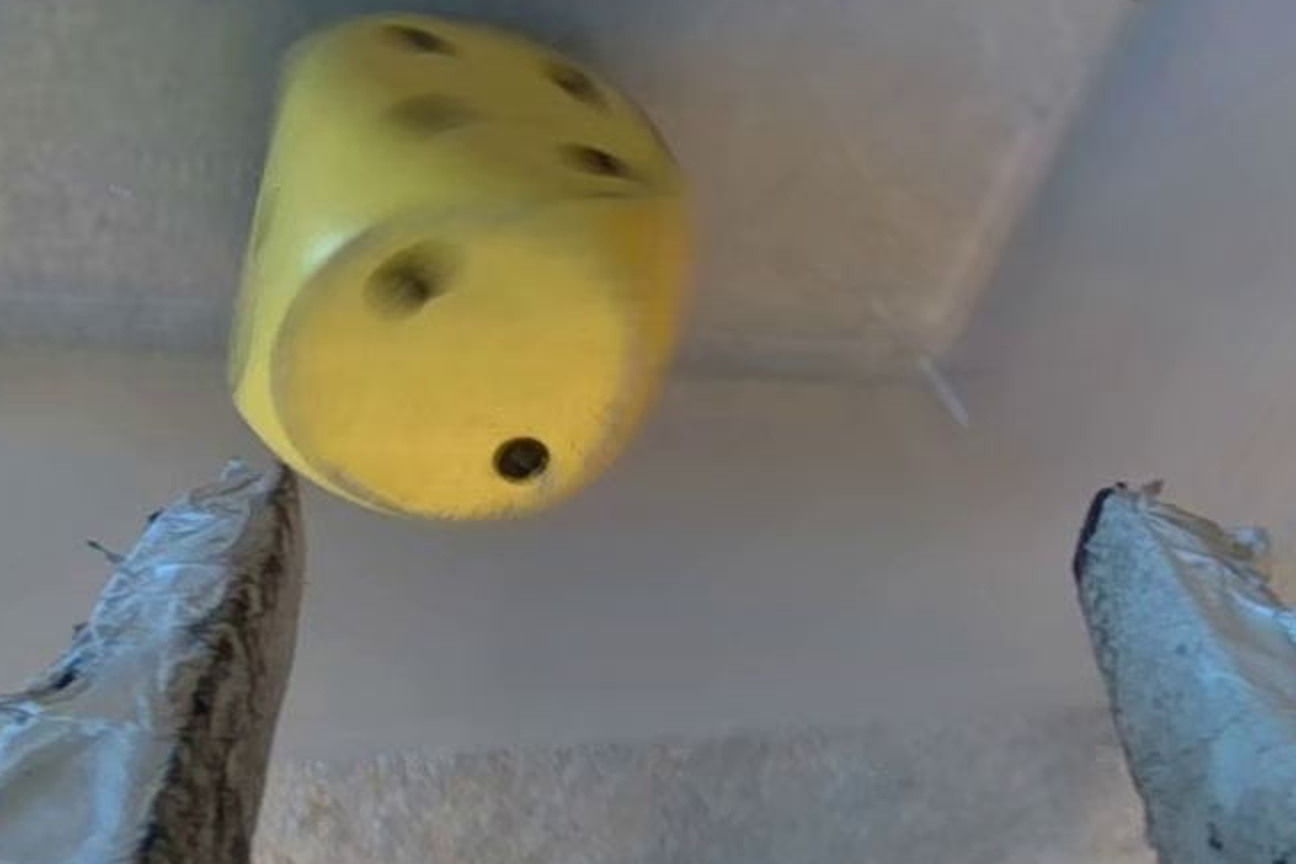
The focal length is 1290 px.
how wide is the yellow die at (461, 263), more than 1.4 inches? Return a boolean. true
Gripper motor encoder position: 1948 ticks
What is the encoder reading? 1948 ticks
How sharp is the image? Rather blurry and soft
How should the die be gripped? By opposite sides, gently but firmly
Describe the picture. A yellow die with dark pips sits in front of two worn gripper fingers, against a plain greyish background.
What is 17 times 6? 102
